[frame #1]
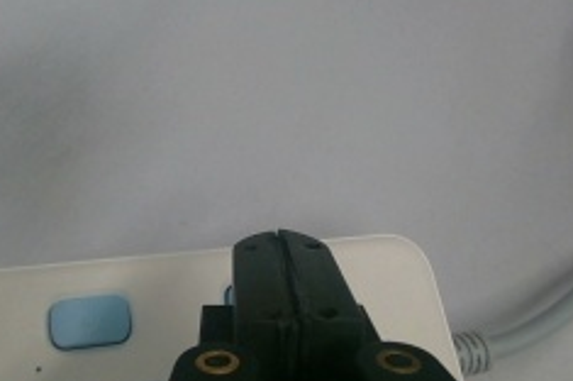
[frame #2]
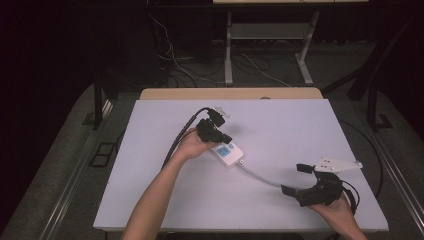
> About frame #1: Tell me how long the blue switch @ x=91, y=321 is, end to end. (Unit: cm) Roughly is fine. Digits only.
2
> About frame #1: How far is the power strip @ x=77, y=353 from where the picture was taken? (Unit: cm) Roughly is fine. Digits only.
12
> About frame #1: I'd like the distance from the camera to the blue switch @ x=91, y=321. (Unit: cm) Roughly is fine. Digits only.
13
